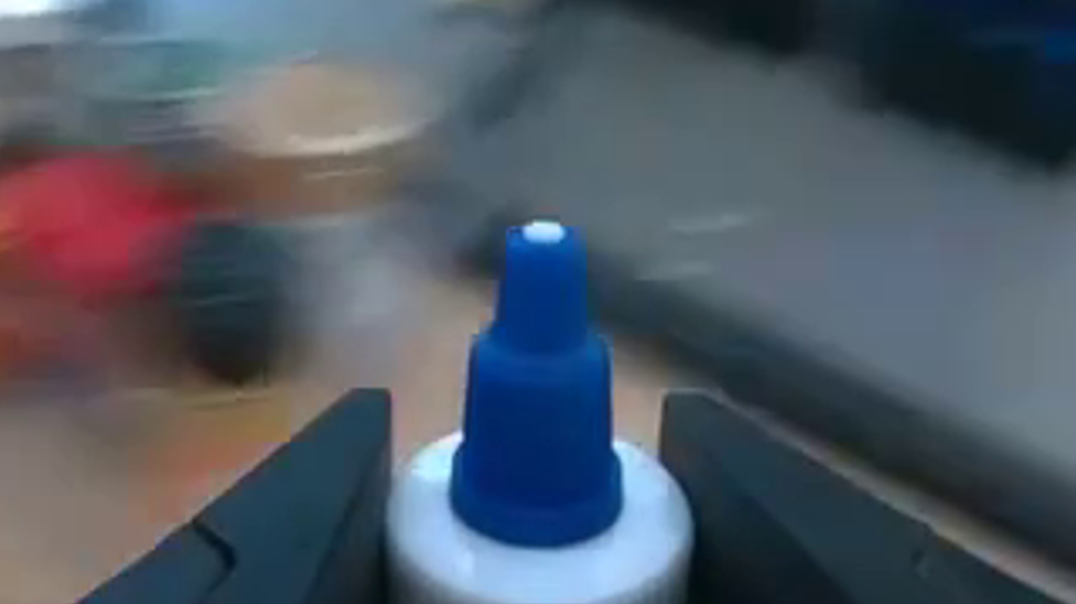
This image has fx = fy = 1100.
Query: How wide is the blue cap at x=541, y=393, for grasping purposes? A rough figure will do.
Result: about 11 millimeters
Query: What size is the blue cap at x=541, y=393 along its longest edge? A rough figure will do.
Result: about 26 millimeters
Query: Please compute the straight-line distance between the blue cap at x=541, y=393 and the white collar at x=534, y=595. A rough figure will do.
Result: about 16 millimeters
